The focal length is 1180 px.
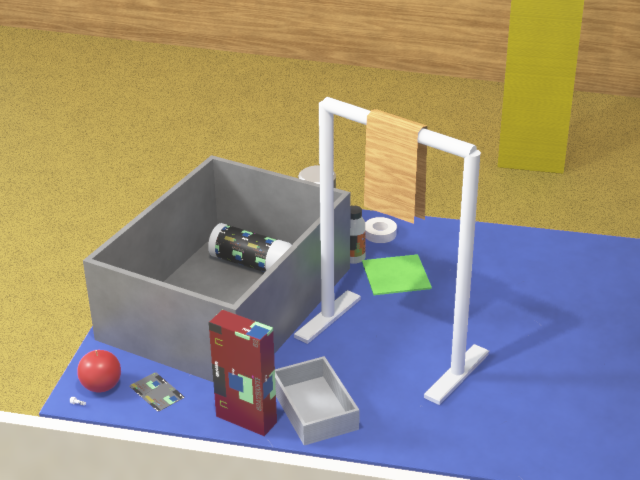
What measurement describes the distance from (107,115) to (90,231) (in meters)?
0.788

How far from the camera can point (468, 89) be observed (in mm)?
4505

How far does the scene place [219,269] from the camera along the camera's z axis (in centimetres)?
223.5

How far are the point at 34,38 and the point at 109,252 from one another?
10.399ft

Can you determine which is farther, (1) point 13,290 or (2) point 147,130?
(2) point 147,130

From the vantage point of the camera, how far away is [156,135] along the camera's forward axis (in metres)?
4.227

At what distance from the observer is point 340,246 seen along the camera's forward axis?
216.8 centimetres

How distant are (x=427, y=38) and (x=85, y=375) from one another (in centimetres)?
292.3

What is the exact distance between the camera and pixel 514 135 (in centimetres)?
392.5

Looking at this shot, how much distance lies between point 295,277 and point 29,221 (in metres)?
1.952

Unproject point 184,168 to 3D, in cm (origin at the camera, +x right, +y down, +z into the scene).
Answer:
(-46.4, -24.5, 402.9)

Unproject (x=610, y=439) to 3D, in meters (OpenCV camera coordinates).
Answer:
(0.455, 0.313, 1.843)

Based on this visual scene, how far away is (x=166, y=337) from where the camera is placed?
1967mm

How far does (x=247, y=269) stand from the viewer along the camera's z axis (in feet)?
7.331

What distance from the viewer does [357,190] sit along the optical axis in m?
3.895

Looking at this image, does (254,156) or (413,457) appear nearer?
(413,457)

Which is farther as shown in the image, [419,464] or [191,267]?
[191,267]
